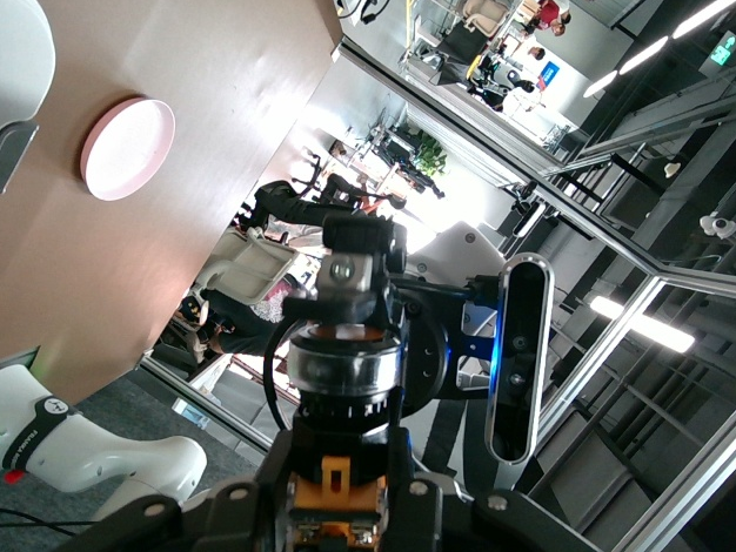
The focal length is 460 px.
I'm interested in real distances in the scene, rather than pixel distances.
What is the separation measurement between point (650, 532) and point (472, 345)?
1254mm

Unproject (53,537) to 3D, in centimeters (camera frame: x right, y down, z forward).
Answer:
(-64.0, 53.2, 91.7)

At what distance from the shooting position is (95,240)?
0.847 m

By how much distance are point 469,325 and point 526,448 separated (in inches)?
2.42

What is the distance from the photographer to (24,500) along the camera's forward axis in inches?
37.21

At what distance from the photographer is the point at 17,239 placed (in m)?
0.659

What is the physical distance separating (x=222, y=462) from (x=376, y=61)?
1.396m

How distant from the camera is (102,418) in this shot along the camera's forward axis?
130.7 cm

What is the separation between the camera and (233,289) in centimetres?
232.5

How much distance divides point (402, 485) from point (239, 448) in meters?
1.629

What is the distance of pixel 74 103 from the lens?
60.6 cm

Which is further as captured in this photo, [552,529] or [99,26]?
[99,26]

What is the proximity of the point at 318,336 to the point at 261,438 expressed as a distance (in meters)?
1.508

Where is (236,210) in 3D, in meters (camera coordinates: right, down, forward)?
(-0.421, -0.209, 1.469)

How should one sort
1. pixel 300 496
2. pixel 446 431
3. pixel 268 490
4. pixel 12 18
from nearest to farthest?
pixel 268 490 → pixel 300 496 → pixel 446 431 → pixel 12 18

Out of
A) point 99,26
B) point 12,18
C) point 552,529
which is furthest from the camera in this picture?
point 99,26

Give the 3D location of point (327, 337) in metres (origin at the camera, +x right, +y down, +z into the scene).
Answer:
(-0.013, 0.021, 0.152)

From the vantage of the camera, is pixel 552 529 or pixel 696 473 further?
pixel 696 473

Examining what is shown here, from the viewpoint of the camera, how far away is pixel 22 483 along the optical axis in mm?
976

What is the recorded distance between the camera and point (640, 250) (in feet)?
4.457

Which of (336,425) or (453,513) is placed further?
(336,425)

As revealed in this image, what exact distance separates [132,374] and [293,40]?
1176 millimetres

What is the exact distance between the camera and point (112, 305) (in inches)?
42.30
